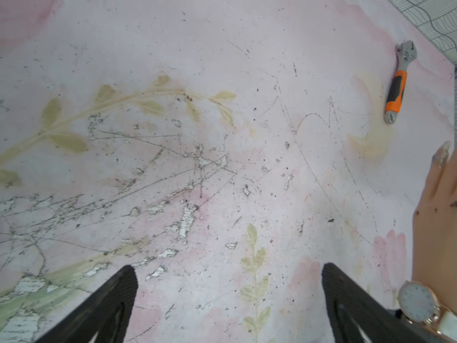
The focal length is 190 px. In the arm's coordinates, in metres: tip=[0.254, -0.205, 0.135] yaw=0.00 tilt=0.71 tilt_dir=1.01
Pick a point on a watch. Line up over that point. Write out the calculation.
Watch: pixel (424, 311)
Where the gripper would land: (181, 231)
Gap right in the image ≈ 0.176 m
Gap up in the image ≈ -0.054 m
Image right, in the arm's axes = (cos(yaw), sin(yaw)) = (cos(0.00), sin(0.00)) = (1.000, 0.000)
Image up, in the arm's axes = (-sin(yaw), cos(yaw)) = (0.000, 1.000)
Move = gap right × image right + gap up × image up = 0.176 × (1.000, 0.000) + (-0.054) × (0.000, 1.000) = (0.176, -0.054) m
Goal = tip + move = (0.254, -0.205) + (0.176, -0.054) = (0.430, -0.259) m
Distance to move = √(0.176² + (-0.054)²) = 0.184 m
Lined up before moving (within 0.02 m)? 0.184 ≥ 0.02, so no
